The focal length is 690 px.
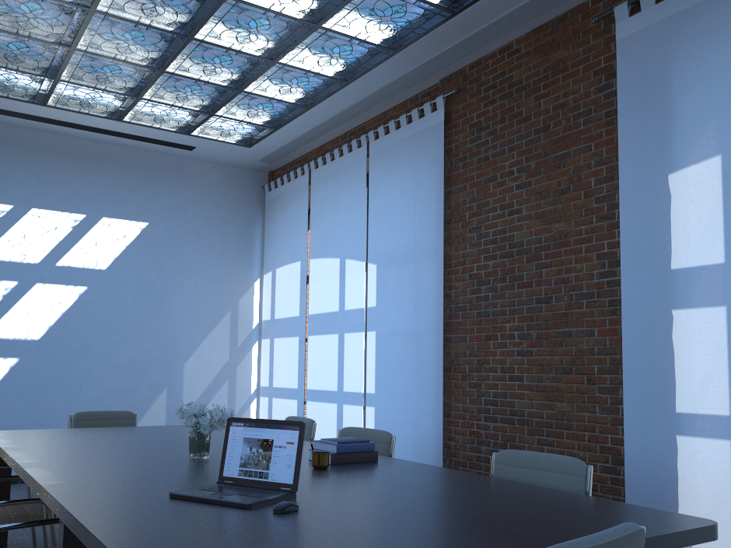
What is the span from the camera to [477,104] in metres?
6.02

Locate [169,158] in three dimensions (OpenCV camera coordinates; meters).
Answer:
(-2.48, -1.46, 8.83)

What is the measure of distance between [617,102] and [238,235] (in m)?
5.63

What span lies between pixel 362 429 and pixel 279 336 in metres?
4.44

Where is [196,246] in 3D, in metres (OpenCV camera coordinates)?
(-2.18, -0.36, 8.89)

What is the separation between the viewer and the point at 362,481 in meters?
2.95

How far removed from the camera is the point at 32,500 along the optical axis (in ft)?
10.9

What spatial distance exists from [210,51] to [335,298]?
287cm

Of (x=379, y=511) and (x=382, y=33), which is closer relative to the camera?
(x=379, y=511)

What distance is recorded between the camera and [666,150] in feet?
14.3

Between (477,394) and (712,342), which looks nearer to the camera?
(712,342)

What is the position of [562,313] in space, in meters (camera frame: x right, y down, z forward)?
(1.44, 0.29, 5.02)

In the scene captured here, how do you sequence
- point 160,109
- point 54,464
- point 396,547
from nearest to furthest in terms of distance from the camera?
point 396,547, point 54,464, point 160,109

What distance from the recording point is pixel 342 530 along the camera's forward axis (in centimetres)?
203

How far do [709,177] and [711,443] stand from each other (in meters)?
1.55

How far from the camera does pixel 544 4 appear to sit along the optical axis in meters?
5.16

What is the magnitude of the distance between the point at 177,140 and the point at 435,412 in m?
4.63

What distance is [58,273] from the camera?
7944mm

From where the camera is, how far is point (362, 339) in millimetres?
7073

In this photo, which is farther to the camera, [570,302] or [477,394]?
[477,394]

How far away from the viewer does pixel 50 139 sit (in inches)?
318

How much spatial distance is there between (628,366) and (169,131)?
19.0 feet

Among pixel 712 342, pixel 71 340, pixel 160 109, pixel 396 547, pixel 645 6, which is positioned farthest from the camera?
pixel 71 340
